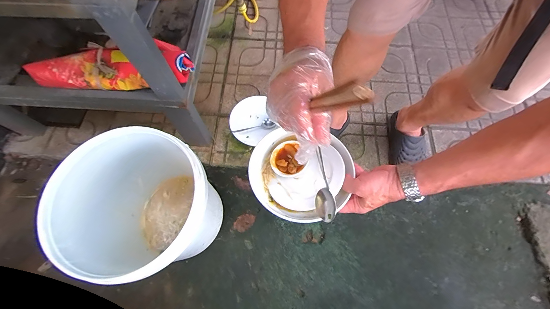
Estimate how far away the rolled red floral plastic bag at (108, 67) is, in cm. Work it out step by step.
Edges: (25, 70), (192, 61)
Physical size ≈ 42.9 cm
Size in pixels = √((192 − 25)² + (70 − 61)²) = 167 px
Focal length ≈ 230 px
Distance from the camera = focal length × physical size / size in pixels = 230 × 42.9 / 167 = 59.1 cm
